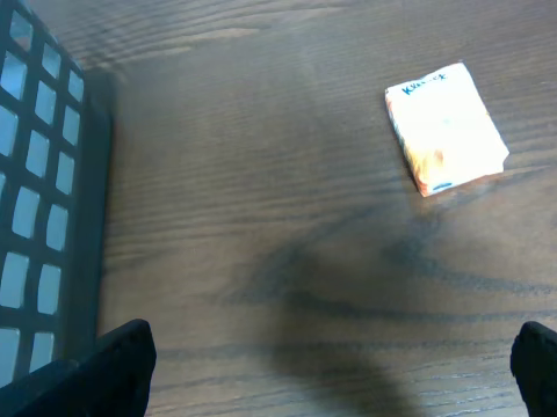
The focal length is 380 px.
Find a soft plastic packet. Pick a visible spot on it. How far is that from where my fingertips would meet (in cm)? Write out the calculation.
Where the fingertips would meet: pixel (326, 342), depth ≈ 9.5 cm
Soft plastic packet: pixel (457, 152), depth ≈ 22.4 cm
Forward = object depth − fingertip depth = 22.4 − 9.5 = 12.9 cm
Right of the fingertips ≈ 7.7 cm
Down from the fingertips ≈ -6.8 cm
Total distance = √(forward² + right² + down²) = √(12.9² + 7.7² + (-6.8)²) = 16.5 cm
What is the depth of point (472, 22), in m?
0.28
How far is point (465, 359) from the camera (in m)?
0.20
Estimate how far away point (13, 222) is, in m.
0.18
